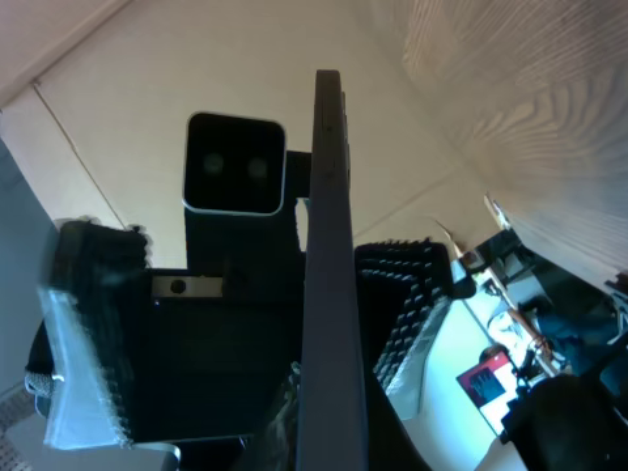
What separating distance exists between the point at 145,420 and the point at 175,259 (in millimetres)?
795

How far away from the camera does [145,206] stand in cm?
89.6

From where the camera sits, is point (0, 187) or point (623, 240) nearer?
point (623, 240)

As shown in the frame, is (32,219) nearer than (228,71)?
No

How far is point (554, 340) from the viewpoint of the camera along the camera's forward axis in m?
2.711

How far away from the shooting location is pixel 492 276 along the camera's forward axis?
3.310 meters

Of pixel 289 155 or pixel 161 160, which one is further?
pixel 161 160

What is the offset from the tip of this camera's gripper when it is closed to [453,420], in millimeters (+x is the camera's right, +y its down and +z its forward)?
(1171, 1527, 3401)

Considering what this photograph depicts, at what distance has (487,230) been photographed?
0.818m

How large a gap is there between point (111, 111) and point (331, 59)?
1.493 ft

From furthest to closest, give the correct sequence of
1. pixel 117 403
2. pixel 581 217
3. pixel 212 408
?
pixel 581 217
pixel 212 408
pixel 117 403

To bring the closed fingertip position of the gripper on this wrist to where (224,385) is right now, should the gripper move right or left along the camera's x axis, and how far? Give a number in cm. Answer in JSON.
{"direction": "left", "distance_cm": 3.7}

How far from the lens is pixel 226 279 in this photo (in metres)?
0.167

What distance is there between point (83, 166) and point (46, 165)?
8.1 cm

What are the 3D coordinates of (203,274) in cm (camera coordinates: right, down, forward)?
(-4.3, 1.5, 17.0)

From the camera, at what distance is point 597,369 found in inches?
12.47

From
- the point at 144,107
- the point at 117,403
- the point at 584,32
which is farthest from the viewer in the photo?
the point at 144,107

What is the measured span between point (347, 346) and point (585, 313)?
3.189 meters

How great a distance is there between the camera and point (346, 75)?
2.693 ft

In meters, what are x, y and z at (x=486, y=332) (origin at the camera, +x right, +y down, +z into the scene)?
(1.437, 0.813, 3.440)

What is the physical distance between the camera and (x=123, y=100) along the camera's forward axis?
2.873ft

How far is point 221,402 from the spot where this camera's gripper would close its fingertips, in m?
0.068

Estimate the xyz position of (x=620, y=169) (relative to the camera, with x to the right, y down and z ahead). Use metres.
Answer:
(0.221, -0.048, 0.288)

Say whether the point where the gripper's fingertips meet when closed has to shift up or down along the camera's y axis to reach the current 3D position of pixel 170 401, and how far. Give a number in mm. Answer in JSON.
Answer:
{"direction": "down", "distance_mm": 21}

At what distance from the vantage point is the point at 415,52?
62.4 centimetres

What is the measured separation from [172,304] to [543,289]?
3581 millimetres

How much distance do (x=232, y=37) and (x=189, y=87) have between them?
0.129 m
